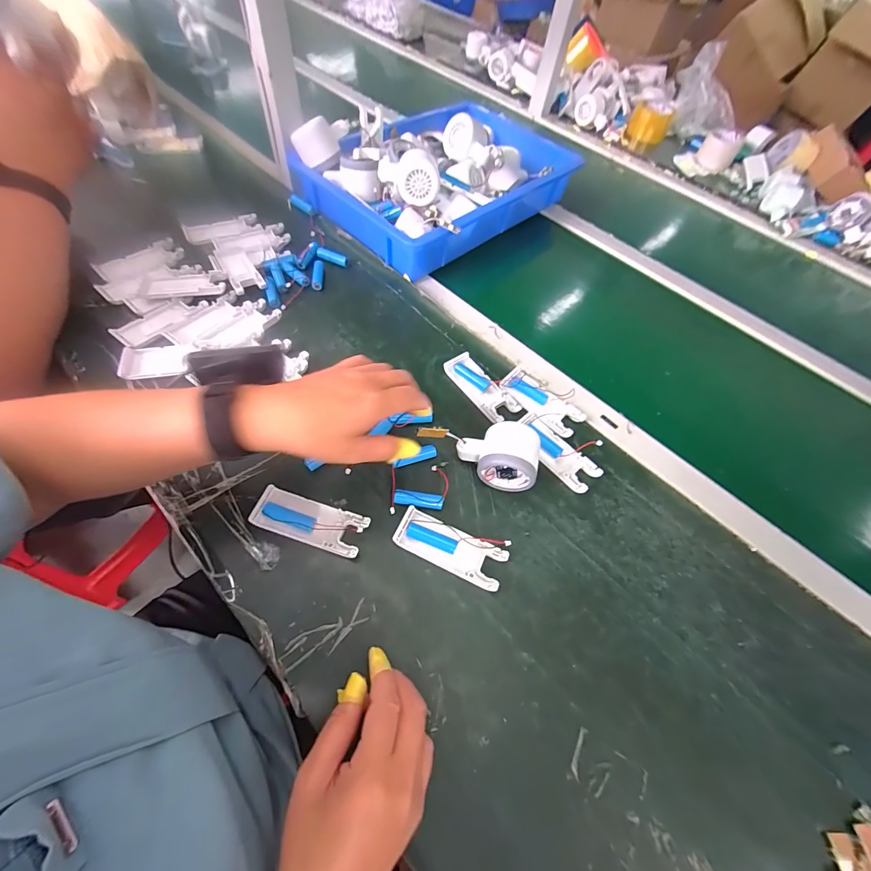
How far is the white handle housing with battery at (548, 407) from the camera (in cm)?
46.0
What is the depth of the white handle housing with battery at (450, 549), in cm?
36.0
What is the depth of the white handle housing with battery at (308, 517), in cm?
35.7
